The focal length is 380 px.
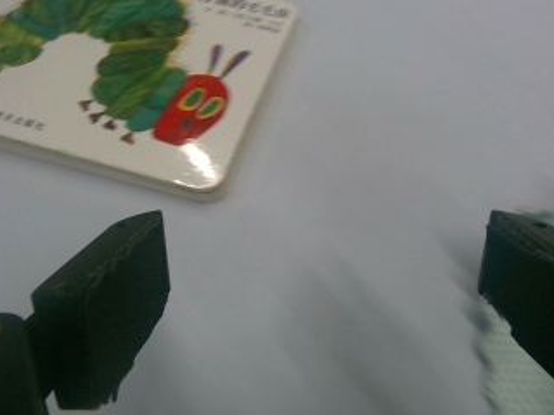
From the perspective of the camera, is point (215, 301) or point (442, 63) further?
point (442, 63)

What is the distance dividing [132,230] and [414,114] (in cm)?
14.9

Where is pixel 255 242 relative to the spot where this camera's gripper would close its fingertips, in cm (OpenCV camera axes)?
(-2.1, 0.8, 4.1)

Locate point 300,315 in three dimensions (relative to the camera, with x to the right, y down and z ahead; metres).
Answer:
(0.009, 0.040, 0.139)

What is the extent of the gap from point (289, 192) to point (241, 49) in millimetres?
86

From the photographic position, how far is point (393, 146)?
17.3cm

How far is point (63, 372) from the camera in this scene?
64 millimetres

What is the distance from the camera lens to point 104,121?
0.564 feet

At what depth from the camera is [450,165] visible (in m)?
0.167

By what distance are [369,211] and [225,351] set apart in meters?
0.079

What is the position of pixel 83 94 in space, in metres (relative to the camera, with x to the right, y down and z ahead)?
(-0.091, -0.053, 0.180)

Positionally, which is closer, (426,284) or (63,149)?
(426,284)

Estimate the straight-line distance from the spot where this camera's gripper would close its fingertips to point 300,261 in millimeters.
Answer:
40

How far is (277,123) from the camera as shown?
18.2 centimetres

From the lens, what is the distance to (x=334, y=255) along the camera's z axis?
14.9cm

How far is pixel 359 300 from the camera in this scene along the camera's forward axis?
0.140 meters

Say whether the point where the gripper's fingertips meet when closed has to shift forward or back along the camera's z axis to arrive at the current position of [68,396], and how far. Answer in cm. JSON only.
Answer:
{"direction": "back", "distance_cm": 4.7}

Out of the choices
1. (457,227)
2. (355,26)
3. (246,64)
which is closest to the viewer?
(457,227)

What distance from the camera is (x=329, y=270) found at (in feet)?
0.479

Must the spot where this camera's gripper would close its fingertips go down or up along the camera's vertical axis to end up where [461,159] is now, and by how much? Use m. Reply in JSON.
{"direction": "up", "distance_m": 0.028}

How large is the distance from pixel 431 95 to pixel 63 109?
0.177 metres

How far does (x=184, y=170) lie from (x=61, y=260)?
0.198ft

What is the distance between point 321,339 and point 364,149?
8.7 cm

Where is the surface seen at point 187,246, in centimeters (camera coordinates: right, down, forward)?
(-3.6, 1.6, 15.4)

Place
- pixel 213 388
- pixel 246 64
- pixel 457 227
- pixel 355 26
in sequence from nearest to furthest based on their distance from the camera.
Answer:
pixel 213 388 → pixel 457 227 → pixel 246 64 → pixel 355 26

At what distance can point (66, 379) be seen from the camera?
6.4 cm

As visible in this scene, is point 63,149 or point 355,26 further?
point 355,26
